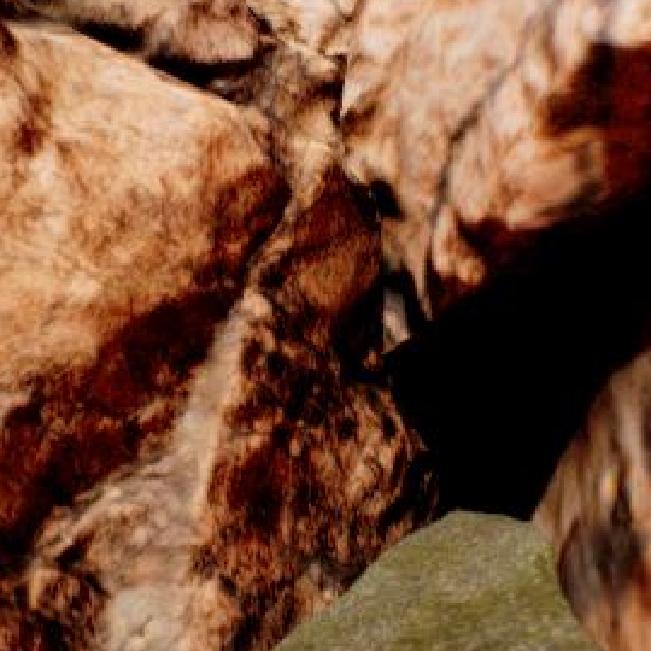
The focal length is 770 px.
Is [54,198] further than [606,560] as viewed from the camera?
No

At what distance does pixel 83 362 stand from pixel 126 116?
7.15 feet

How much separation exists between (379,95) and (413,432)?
14.9ft

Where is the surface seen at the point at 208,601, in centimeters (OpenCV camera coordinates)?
(-109, 254, 738)

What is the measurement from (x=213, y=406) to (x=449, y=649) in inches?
123

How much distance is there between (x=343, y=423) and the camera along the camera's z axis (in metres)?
8.79

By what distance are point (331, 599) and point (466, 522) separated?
2167mm

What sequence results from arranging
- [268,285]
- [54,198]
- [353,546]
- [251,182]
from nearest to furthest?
[54,198], [251,182], [268,285], [353,546]

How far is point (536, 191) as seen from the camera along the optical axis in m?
5.69

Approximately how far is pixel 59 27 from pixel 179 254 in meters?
2.36

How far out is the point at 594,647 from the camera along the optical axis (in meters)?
6.73

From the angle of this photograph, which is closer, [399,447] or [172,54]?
[172,54]

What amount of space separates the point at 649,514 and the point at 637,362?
1.23 m

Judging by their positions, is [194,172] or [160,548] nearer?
[194,172]

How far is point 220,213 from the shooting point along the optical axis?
7038 mm

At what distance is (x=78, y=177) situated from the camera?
635 centimetres

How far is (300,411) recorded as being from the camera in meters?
8.18

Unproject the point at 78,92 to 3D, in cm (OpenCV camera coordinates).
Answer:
(-214, -203, 653)

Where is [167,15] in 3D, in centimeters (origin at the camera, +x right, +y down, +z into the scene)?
(-164, -323, 779)

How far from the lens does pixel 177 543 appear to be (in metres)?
7.37

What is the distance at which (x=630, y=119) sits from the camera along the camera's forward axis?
202 inches

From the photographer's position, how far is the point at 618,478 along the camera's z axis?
6.66 meters

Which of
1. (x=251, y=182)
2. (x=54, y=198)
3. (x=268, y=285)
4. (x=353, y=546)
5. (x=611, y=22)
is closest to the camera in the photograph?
(x=611, y=22)
